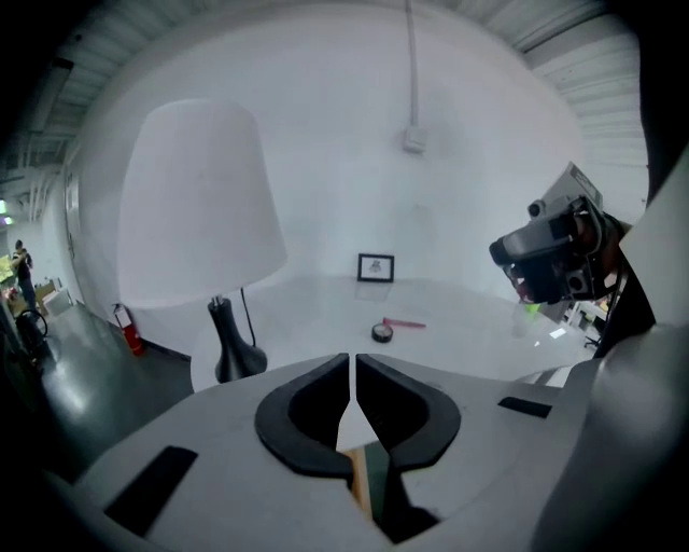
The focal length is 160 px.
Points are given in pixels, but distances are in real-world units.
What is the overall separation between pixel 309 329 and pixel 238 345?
169 mm

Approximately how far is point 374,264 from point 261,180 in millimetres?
564

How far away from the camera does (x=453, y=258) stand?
0.693 m

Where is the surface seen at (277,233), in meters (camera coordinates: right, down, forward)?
(-0.080, -0.046, 0.170)

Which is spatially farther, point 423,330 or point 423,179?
point 423,179

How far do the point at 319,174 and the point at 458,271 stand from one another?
0.762m

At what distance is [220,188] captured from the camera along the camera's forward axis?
10.5cm

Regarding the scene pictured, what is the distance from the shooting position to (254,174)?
0.433ft

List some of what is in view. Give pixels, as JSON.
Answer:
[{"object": "red fire extinguisher", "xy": [127, 329]}]

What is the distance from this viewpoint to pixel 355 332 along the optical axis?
0.372 meters

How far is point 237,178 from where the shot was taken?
0.379ft

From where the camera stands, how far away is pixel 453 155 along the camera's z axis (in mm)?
545

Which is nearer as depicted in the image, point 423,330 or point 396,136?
point 423,330

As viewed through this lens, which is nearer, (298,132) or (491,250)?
(491,250)

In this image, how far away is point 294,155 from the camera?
53.1 centimetres

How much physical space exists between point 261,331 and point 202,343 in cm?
13.8

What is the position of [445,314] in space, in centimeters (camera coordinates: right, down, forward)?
(30.0, 12.5, 46.0)

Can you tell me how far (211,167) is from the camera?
0.095 metres
